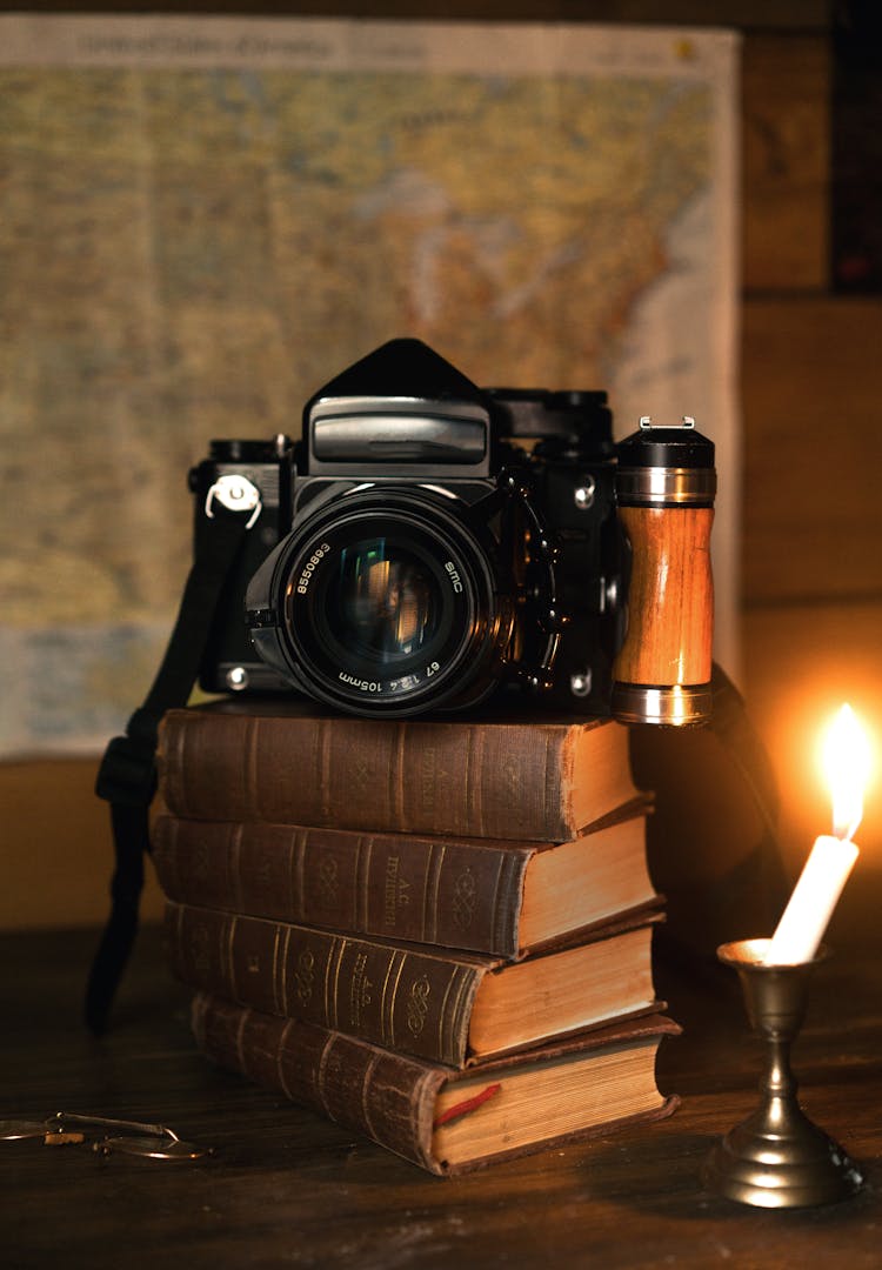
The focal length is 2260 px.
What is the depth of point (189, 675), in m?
1.039
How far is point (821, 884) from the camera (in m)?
0.841
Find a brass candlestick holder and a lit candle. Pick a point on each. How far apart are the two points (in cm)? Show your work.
Brass candlestick holder: at (780, 1121), depth ≈ 86.1 cm
Lit candle: at (826, 848), depth ≈ 84.3 cm
Difference across the image ≈ 10.6 cm
Depth difference = 86.1 - 84.3 = 1.8 cm
Distance = √(difference across the image² + depth difference²) = √(10.6² + 1.8²) = 10.8 cm
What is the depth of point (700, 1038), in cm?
103.5
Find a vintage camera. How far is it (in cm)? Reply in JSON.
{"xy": [459, 549], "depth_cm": 91.7}
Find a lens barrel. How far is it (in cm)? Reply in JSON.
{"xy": [382, 607], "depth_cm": 94.3}
